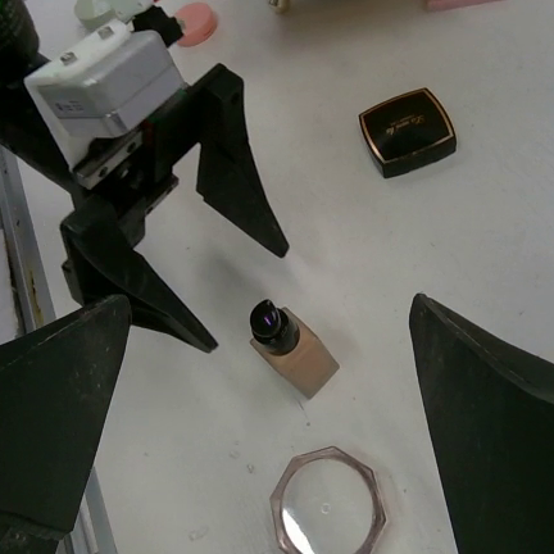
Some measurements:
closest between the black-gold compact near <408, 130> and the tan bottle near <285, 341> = tan bottle
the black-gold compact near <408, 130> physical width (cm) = 7
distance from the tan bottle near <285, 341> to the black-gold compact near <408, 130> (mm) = 215
